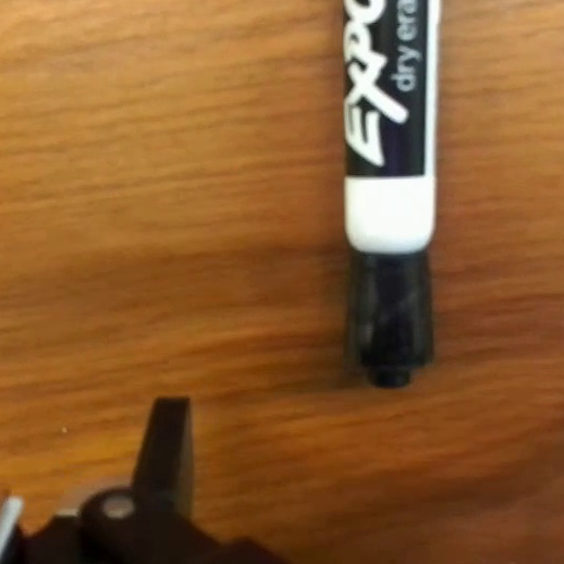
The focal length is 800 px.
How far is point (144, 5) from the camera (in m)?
0.16
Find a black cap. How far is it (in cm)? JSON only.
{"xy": [391, 289], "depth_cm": 16.5}
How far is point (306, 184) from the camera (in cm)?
17.1
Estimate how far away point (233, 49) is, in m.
0.16
